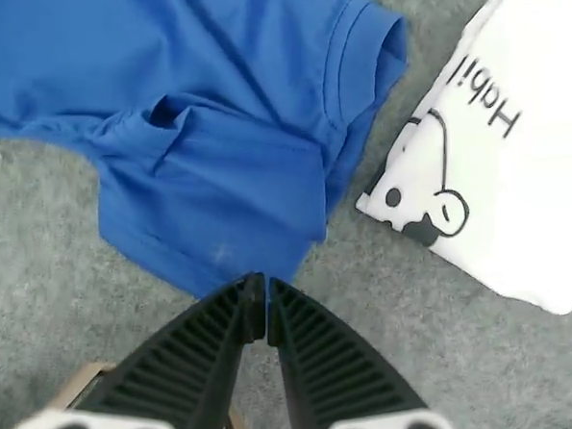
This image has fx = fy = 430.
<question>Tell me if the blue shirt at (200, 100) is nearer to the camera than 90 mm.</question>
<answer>No.</answer>
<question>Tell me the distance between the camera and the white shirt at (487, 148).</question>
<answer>256 mm.</answer>
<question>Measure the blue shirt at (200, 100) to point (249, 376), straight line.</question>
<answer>160 mm.</answer>
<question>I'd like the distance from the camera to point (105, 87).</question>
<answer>229 mm.</answer>
